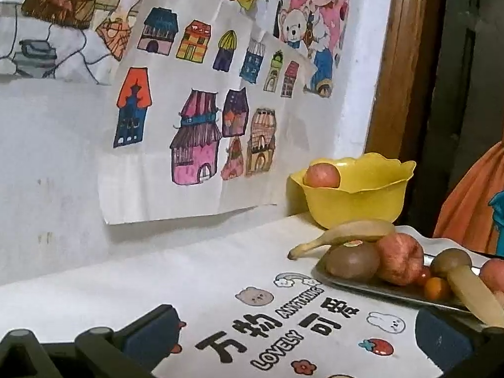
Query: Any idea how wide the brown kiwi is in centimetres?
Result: about 4.3 cm
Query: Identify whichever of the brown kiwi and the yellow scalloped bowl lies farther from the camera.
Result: the yellow scalloped bowl
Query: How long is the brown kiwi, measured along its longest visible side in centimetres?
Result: about 6.3 cm
